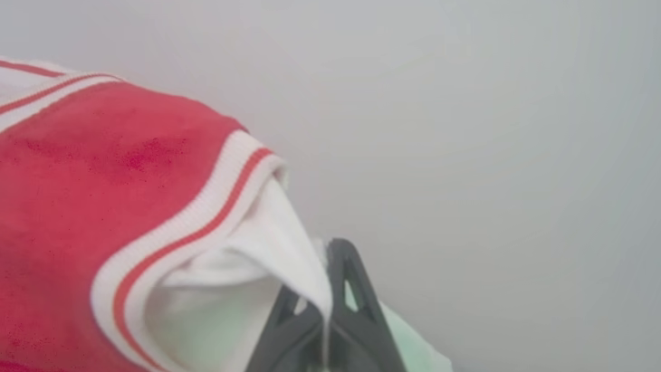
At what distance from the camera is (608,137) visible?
263 millimetres

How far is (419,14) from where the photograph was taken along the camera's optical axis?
0.25 metres

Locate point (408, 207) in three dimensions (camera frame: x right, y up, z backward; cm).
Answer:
(5.5, -1.5, -31.9)

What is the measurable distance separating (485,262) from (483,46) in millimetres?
158

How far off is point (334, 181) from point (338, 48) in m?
0.10

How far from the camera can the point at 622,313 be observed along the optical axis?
13.00 inches

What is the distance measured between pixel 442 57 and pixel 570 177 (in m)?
0.11

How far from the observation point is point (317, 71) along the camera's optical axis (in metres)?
0.28

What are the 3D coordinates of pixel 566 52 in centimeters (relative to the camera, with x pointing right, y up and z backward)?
(12.7, 7.2, -24.3)

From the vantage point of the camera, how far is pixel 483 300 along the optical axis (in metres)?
0.35

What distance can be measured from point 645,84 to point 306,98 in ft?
0.63

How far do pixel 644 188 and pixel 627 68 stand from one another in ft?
0.26

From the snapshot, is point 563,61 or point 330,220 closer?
point 563,61

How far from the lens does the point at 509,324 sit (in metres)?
0.36

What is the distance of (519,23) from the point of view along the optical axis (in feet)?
0.79

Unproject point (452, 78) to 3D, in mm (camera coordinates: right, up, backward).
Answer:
(71, 63, -263)

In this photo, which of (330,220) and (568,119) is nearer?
(568,119)

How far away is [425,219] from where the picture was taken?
1.053 ft

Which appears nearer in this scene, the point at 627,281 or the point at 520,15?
the point at 520,15

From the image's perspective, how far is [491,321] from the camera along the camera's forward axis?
0.36 meters

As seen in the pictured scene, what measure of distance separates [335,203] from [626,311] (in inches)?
8.85
